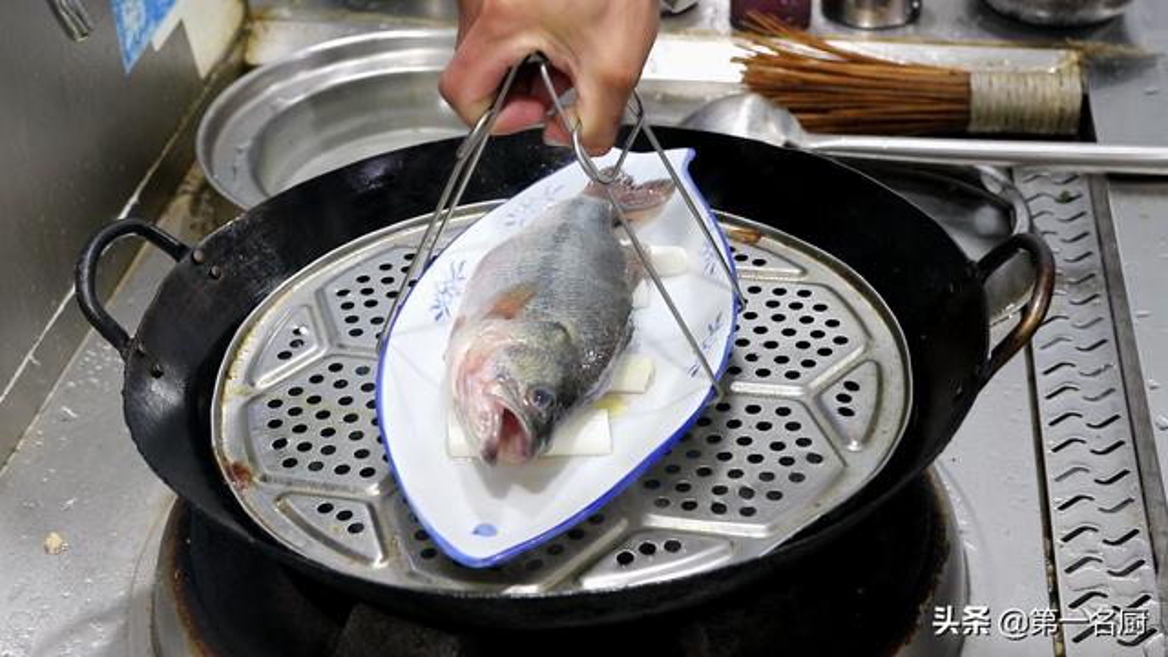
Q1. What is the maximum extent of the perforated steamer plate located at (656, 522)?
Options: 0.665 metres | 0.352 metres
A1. 0.352 metres

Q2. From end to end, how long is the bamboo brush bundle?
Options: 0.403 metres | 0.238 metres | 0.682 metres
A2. 0.238 metres

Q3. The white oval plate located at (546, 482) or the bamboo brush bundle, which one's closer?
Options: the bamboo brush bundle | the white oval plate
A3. the white oval plate

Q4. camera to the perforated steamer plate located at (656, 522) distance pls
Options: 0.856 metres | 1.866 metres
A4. 0.856 metres

